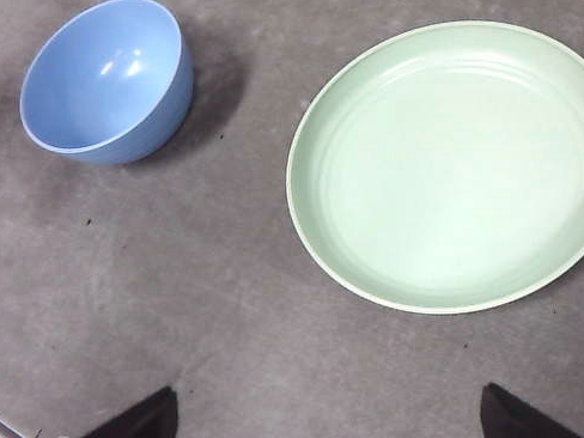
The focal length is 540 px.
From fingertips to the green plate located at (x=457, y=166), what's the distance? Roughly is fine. Approximately 261 mm.
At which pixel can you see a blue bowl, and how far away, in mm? (x=108, y=79), 447 mm
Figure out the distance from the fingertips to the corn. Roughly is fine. I can't tell, because I don't see any corn.
